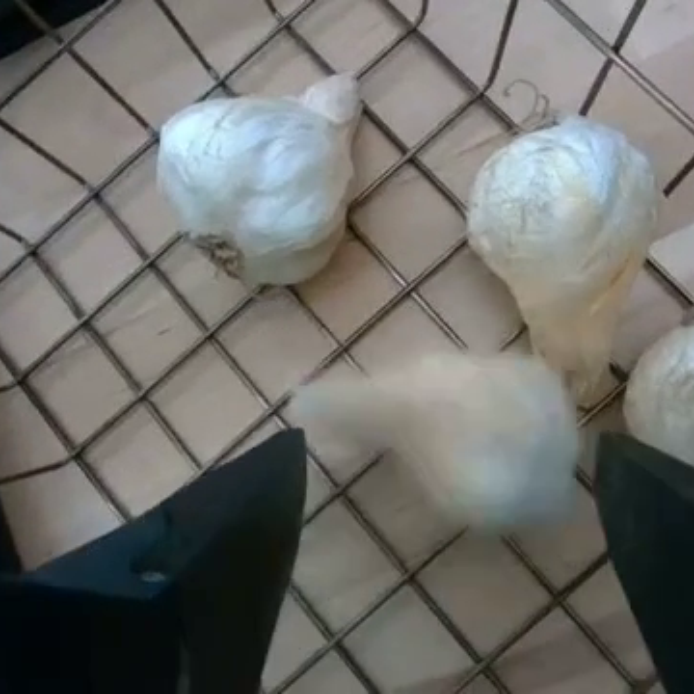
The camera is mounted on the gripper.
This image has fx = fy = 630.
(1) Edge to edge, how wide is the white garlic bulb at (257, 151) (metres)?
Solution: roughly 0.05 metres
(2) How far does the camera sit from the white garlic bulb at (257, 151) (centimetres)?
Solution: roughly 14 centimetres
